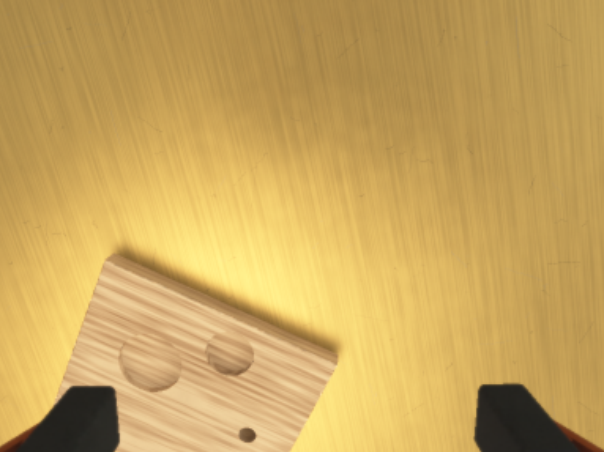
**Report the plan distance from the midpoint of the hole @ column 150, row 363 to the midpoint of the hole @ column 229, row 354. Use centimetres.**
3.8

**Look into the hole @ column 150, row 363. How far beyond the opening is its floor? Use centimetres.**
0.4

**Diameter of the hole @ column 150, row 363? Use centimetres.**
3.0

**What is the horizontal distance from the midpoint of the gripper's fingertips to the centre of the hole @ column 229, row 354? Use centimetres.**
6.1

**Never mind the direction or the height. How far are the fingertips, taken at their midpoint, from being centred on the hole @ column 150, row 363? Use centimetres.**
9.4

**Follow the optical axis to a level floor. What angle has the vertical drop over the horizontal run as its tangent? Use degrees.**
74

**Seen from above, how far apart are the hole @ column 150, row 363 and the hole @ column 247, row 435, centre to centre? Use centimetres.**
5.7

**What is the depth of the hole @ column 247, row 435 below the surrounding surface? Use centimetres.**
0.9

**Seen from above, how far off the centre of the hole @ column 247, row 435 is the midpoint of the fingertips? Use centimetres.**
9.4

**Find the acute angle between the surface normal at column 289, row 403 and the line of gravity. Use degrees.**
0

